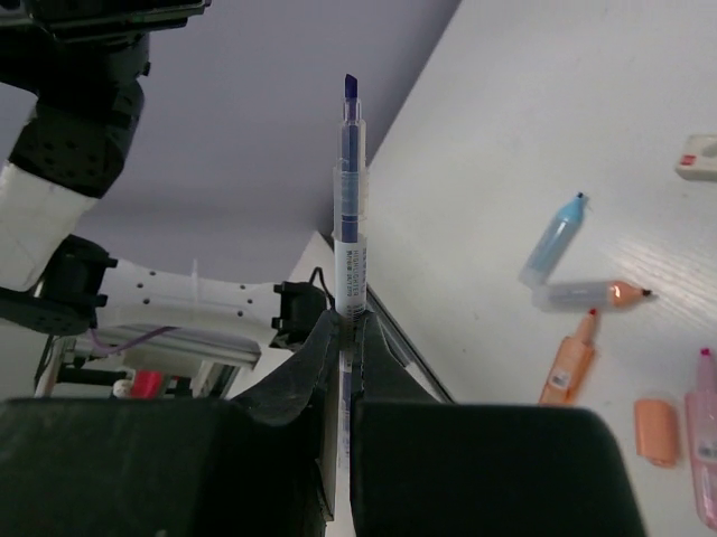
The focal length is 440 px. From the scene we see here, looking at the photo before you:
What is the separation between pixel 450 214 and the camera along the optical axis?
22.55 inches

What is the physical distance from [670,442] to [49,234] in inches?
19.33

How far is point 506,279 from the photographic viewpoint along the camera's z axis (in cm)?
47.0

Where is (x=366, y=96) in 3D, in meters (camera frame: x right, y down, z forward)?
(-0.003, -0.298, 0.773)

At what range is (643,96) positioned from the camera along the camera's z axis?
407 mm

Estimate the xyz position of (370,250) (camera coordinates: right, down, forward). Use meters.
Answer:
(0.003, -0.024, 0.702)

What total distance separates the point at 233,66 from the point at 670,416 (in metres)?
0.697

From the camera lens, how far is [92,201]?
1.037 ft

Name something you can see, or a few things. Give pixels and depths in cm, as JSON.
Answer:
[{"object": "light blue tube", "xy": [556, 239], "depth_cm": 42.8}, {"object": "thin pen", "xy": [351, 190], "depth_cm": 12.5}]

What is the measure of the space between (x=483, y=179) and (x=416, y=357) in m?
0.236

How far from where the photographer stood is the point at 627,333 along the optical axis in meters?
0.355

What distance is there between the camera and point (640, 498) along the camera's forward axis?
315 millimetres

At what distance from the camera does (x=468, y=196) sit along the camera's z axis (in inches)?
21.91

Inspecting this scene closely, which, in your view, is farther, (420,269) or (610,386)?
(420,269)

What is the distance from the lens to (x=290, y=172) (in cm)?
78.7

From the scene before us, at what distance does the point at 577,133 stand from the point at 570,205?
3.41 inches

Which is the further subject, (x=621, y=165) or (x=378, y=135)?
(x=378, y=135)
